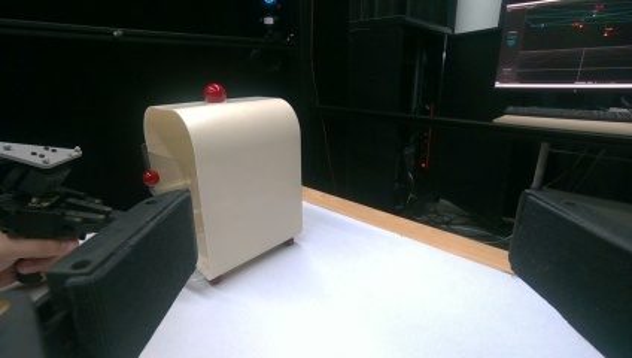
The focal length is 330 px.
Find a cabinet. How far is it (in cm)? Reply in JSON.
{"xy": [246, 179], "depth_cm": 39.0}
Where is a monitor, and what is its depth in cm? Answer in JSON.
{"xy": [567, 45], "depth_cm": 131.4}
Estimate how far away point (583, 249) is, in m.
0.07
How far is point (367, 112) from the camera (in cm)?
135.4
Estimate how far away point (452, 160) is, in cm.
210.3
